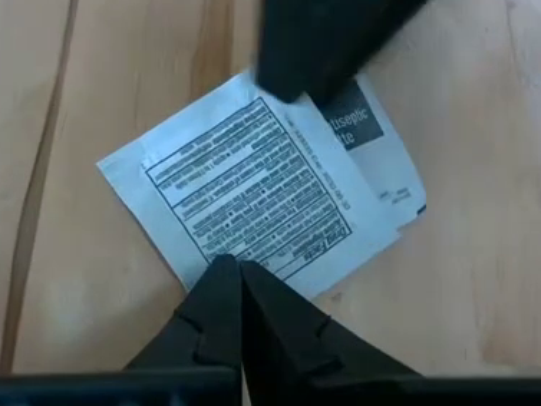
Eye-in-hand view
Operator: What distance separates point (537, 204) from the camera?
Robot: 7.4 inches
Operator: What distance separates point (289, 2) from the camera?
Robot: 3.5 inches
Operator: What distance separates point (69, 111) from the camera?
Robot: 4.0 inches
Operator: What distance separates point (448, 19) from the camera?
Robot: 7.6 inches
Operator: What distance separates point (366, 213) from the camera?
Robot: 5.2 inches
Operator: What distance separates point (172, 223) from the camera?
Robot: 4.1 inches
